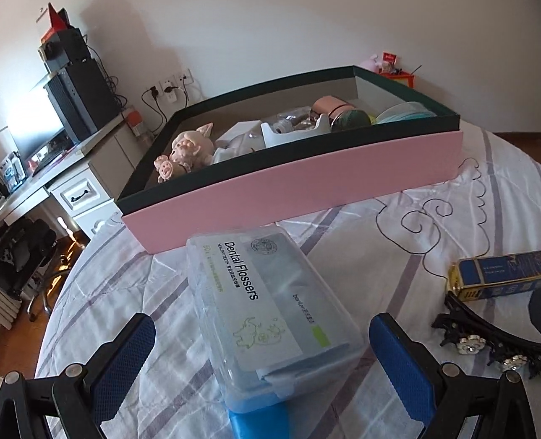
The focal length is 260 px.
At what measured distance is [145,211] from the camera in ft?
0.585

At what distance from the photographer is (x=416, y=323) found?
11.1cm

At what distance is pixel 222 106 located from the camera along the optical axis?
34.9 centimetres

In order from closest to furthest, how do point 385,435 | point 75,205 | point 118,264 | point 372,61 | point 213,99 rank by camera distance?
point 385,435
point 118,264
point 213,99
point 75,205
point 372,61

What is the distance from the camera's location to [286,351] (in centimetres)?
8.4

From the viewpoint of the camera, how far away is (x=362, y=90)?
1.079 feet

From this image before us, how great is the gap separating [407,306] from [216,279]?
10.0 centimetres

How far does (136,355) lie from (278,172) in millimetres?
135

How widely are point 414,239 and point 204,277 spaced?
0.425 ft

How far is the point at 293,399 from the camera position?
9.9cm

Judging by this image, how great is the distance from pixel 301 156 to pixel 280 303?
101 mm

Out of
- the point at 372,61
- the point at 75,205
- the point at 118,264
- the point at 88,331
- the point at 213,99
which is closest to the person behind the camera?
the point at 88,331

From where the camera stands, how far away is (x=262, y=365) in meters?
0.080

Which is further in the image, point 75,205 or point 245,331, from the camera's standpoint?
point 75,205

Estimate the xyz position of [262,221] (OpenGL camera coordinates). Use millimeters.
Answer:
(-6, -2, -196)

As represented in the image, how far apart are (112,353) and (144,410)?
71mm

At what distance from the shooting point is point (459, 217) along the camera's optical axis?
0.150 m

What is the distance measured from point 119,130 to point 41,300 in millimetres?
1248

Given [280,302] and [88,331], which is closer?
[280,302]

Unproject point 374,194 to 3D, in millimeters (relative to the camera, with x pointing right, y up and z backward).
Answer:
(80, 20, -187)

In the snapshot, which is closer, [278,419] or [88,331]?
[278,419]

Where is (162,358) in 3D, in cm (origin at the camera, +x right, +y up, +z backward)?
(-6.4, -8.2, -12.8)

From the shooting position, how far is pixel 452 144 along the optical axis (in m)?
0.161
